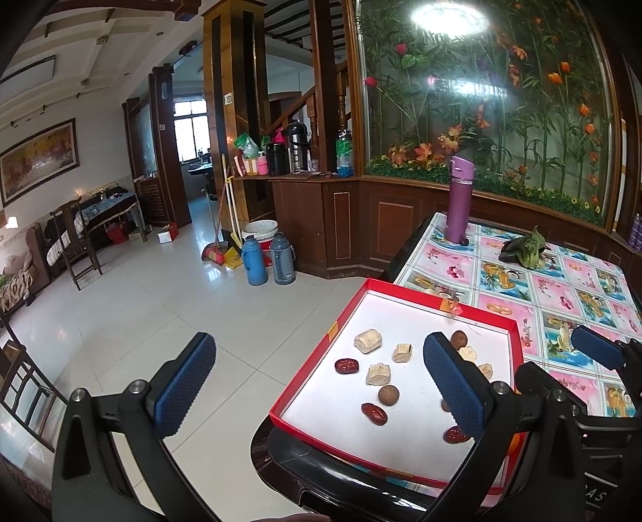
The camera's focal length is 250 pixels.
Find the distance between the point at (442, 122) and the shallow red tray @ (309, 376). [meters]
1.45m.
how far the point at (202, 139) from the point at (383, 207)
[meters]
4.83m.
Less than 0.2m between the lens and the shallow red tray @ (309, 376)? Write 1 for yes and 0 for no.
0
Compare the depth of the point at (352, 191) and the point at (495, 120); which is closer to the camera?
The point at (495, 120).
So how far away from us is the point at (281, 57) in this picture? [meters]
3.14m.
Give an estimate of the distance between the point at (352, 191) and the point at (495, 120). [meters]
1.03m.
